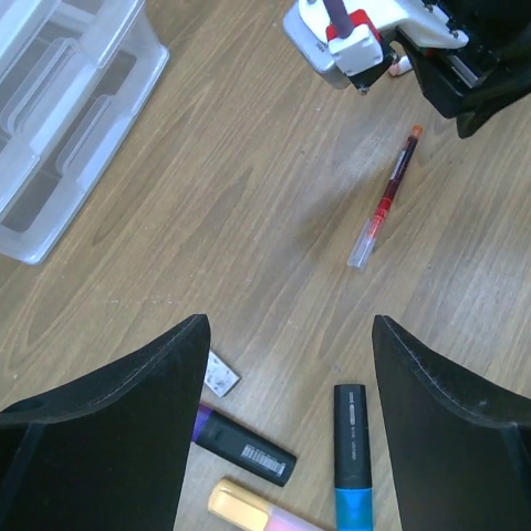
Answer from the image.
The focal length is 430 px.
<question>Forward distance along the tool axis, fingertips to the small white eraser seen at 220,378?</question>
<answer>6.8 centimetres or so.</answer>
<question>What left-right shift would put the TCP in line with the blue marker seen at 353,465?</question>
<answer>Roughly 3.9 centimetres to the right.</answer>
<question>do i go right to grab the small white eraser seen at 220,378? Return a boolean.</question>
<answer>False</answer>
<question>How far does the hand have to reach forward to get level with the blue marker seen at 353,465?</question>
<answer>1.1 centimetres ahead.</answer>
